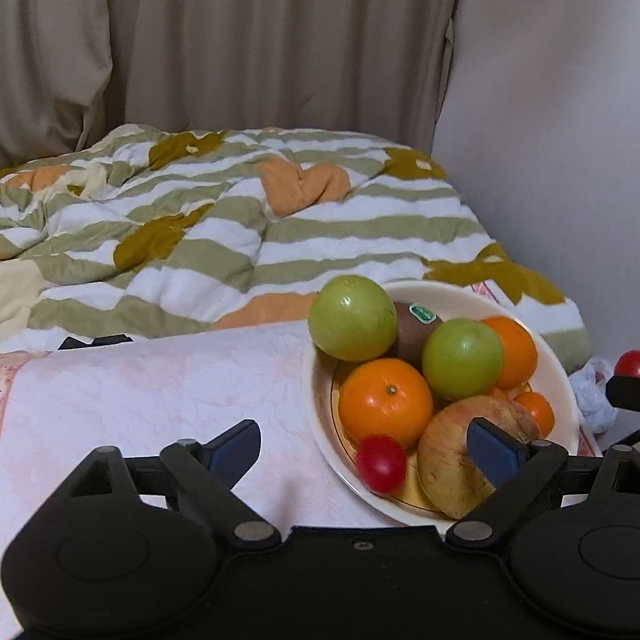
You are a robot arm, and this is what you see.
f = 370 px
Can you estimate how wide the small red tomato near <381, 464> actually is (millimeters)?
about 26 mm

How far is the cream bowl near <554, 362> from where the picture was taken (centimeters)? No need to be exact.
about 27 cm

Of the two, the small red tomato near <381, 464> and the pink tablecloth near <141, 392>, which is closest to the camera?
the small red tomato

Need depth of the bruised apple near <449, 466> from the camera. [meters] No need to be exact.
about 0.17 m

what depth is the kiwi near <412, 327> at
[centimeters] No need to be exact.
about 25 cm

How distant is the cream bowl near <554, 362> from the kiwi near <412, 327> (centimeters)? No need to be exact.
about 12 cm

